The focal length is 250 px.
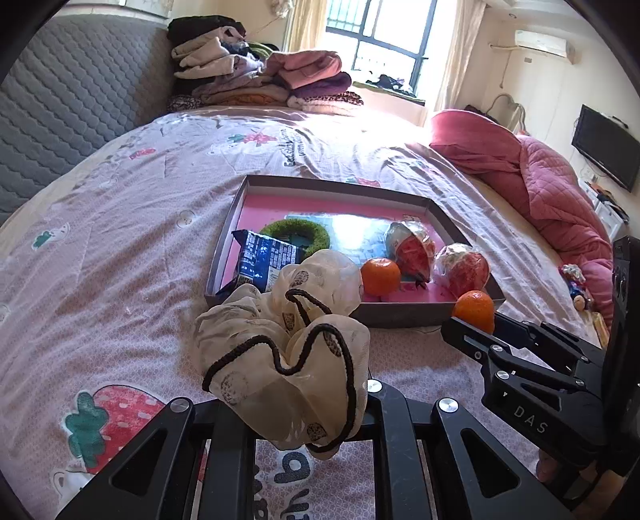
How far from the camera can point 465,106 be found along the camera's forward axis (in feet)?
7.04

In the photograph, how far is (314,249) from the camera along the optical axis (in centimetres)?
23.5

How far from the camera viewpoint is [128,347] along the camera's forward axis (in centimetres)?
14.7

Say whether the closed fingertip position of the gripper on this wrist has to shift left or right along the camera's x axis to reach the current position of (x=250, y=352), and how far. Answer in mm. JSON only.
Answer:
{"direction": "left", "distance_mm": 18}

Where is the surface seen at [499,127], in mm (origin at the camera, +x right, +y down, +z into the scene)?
(677, -541, 597)

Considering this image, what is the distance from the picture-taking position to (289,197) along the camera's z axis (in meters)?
0.34

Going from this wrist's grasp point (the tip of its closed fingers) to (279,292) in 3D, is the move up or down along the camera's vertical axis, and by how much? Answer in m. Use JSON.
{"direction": "up", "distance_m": 0.028}

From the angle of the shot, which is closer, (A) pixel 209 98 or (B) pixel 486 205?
(B) pixel 486 205

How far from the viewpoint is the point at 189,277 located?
0.690ft

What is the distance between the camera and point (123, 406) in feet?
0.36

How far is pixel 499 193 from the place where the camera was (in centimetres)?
66.0

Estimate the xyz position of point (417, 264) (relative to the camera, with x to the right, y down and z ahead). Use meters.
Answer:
(0.102, -0.010, 0.233)

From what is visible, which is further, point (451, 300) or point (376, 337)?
point (451, 300)

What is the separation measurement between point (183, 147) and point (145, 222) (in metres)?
0.29

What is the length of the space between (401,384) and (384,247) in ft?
0.56

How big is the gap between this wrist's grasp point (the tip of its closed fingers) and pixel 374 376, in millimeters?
71

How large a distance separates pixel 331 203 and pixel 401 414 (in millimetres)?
320

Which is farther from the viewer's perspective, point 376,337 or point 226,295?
point 376,337

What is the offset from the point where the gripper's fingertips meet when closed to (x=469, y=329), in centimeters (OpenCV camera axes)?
(9.8, 0.1, 0.3)

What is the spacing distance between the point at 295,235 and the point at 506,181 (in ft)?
2.62

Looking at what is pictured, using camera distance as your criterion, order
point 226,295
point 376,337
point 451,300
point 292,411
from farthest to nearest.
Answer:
1. point 451,300
2. point 376,337
3. point 226,295
4. point 292,411

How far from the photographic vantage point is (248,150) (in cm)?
44.9

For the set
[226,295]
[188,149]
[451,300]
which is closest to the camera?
[226,295]

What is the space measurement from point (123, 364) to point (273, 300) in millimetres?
149

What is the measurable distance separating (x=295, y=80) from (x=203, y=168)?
0.85 metres

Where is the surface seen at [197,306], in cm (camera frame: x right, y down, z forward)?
(-10.1, 2.7, 19.2)

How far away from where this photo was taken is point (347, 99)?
1.01m
